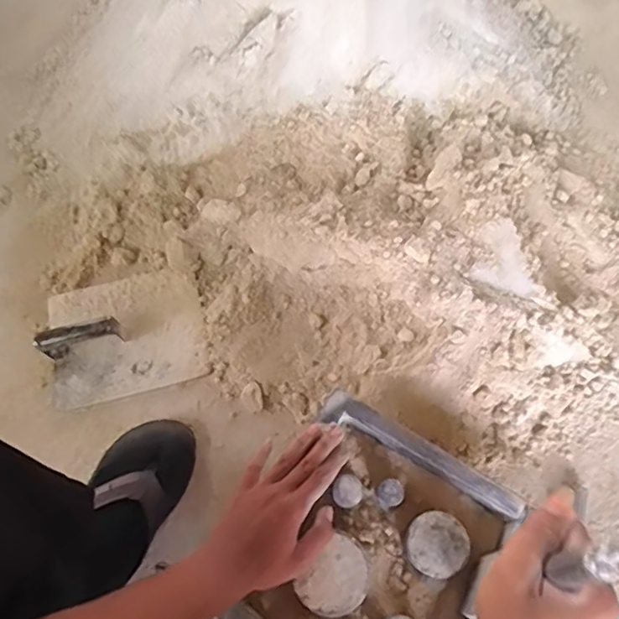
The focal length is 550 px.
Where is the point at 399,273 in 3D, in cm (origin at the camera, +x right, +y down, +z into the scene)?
(11.2, -4.4, 67.4)

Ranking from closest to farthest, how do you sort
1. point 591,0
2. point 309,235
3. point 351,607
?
point 351,607 → point 309,235 → point 591,0

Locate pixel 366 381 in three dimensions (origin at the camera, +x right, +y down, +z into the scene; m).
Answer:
(0.069, 0.087, 0.661)

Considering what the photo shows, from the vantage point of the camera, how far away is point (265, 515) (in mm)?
509

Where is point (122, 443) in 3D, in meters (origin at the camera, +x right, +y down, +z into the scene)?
(-0.226, 0.162, 0.660)

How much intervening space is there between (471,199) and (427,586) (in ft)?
1.52

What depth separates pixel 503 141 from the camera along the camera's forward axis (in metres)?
0.77

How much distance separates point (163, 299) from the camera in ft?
2.44

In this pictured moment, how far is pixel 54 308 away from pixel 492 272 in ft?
1.90

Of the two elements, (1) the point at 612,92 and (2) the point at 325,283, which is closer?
(2) the point at 325,283

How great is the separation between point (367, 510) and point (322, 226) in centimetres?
33.6

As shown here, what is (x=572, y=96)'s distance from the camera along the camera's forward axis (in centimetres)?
87.9

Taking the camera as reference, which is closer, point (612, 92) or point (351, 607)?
point (351, 607)

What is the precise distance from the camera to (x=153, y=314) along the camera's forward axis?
2.421ft

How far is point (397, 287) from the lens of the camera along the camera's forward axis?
67.8cm

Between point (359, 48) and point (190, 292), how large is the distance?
1.308ft

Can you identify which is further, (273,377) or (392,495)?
(273,377)

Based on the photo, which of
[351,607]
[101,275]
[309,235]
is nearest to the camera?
[351,607]

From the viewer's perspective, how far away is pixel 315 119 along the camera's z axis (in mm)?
760

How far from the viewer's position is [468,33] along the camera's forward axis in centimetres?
78.0

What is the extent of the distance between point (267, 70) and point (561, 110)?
1.532 feet

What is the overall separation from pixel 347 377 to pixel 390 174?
294mm

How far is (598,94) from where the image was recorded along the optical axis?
886 mm
